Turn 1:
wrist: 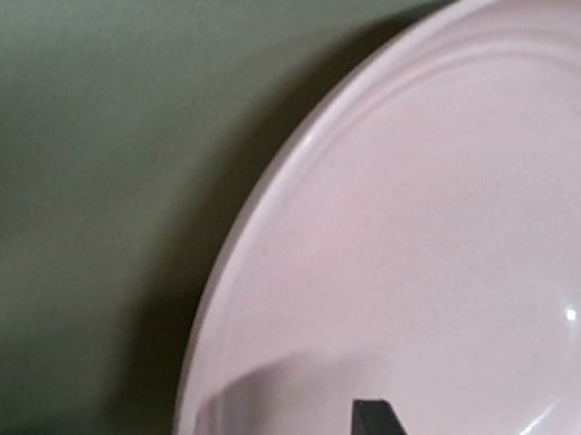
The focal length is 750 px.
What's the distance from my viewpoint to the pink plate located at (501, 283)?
20.8 centimeters.
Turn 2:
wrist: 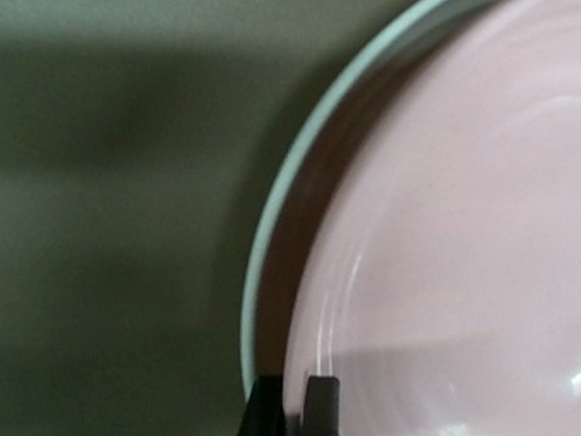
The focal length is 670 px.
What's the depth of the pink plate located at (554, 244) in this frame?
18.5 centimeters.
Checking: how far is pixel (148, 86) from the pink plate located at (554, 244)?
11.9 centimeters.
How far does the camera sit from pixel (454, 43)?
15.4 centimeters.
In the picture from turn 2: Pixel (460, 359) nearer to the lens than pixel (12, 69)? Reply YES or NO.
NO.
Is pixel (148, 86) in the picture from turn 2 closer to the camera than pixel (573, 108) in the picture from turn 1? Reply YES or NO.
YES.
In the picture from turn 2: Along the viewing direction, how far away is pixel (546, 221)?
18.2 centimeters.
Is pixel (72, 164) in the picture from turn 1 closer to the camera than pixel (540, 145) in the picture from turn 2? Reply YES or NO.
YES.
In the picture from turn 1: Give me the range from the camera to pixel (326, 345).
18.2 centimeters.
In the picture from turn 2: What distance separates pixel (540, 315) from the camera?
19.3 centimeters.
